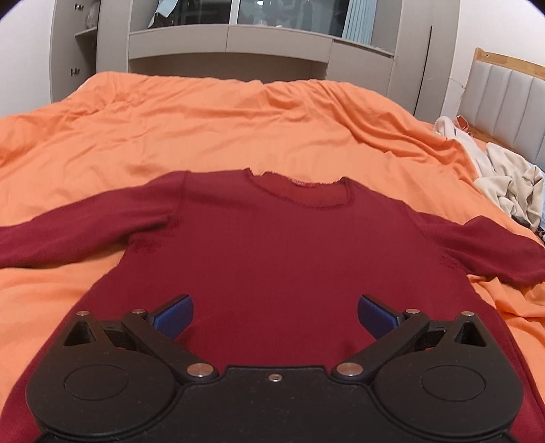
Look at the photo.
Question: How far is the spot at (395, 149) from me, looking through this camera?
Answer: The spot at (395, 149) sits 66.4 cm from the camera.

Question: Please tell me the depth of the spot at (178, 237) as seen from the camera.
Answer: Along the camera's viewing axis, the spot at (178, 237) is 27.7 cm out.

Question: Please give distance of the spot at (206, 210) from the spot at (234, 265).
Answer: The real-world distance between the spot at (206, 210) and the spot at (234, 265) is approximately 10.3 cm.

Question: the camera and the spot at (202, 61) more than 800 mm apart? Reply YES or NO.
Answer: YES

